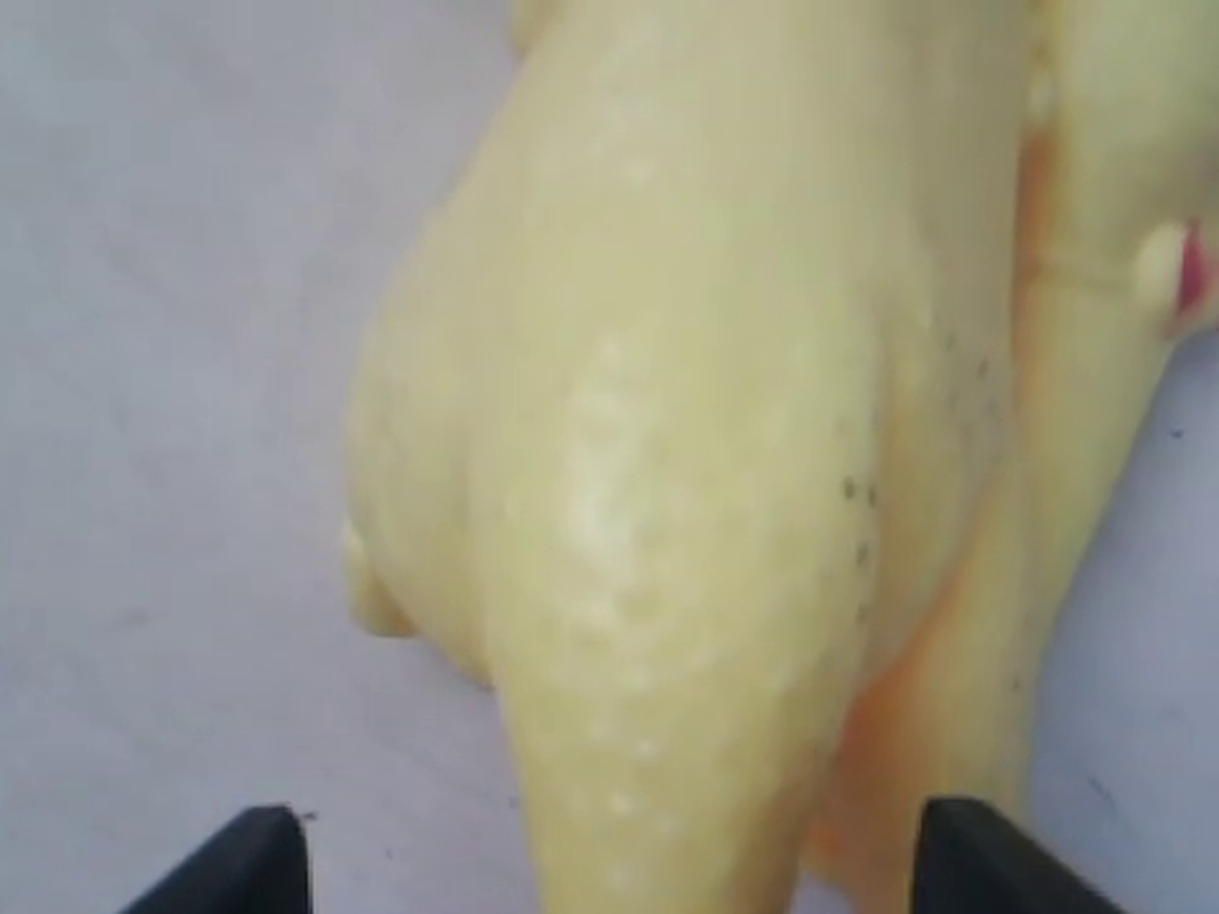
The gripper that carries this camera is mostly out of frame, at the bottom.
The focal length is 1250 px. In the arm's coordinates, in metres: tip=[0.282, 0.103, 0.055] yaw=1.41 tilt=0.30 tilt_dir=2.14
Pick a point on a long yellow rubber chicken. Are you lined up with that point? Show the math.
Long yellow rubber chicken: pixel (767, 350)
Going straight down, the gripper lands at: (608, 891)
Offset right in the picture ≈ 0.010 m
Offset up in the picture ≈ 0.051 m
Picture right, in the arm's axes = (cos(yaw), sin(yaw)) = (cos(1.41), sin(1.41)) = (0.160, 0.987)
Picture up, in the arm's axes = (-sin(yaw), cos(yaw)) = (-0.987, 0.160)
Move = offset right × picture right + offset up × picture up = 0.010 × (0.160, 0.987) + 0.051 × (-0.987, 0.160) = (-0.049, 0.018) m
Goal = tip + move = (0.282, 0.103) + (-0.049, 0.018) = (0.233, 0.121) m
Distance to move = √((-0.049)² + 0.018²) = 0.052 m
Lined up (within 0.02 m)? 0.052 ≥ 0.02, so no
